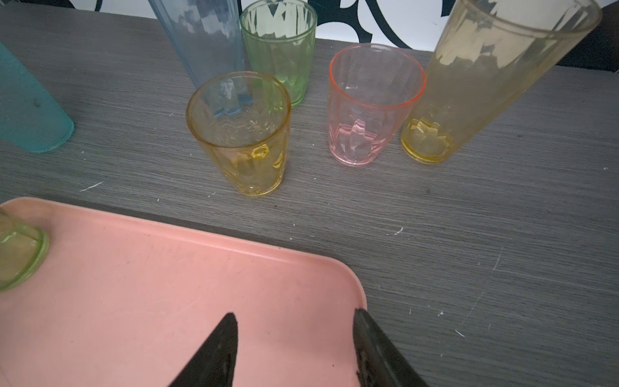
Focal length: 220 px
the salmon-pink tray @ <130, 293> left/right of gripper: left
the short pink tumbler @ <359, 123> left/right of gripper: right
approach-axis distance from the jaw tips to the salmon-pink tray @ <130, 293> (inches): 3.0
axial distance tip to the short pink tumbler @ <359, 123> (inches): 5.5
